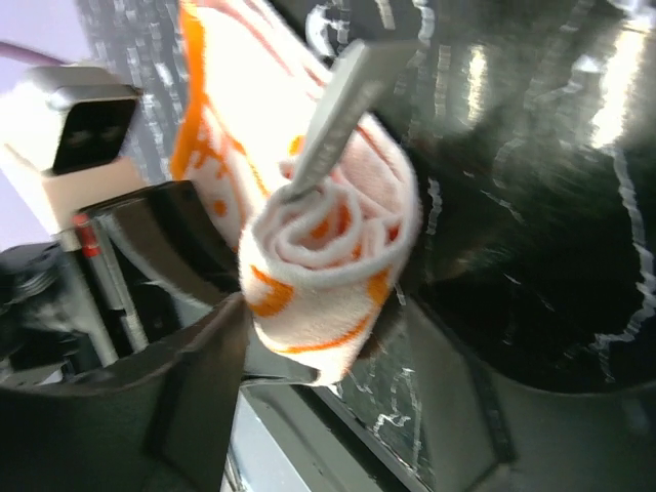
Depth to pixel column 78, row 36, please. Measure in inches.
Roughly 21.4 in.
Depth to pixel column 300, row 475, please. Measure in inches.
Roughly 14.5 in.
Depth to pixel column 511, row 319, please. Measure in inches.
Roughly 4.6 in.
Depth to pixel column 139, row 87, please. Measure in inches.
Roughly 15.0 in.
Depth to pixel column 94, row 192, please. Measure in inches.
Roughly 7.6 in.
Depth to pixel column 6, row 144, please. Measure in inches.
Roughly 6.9 in.
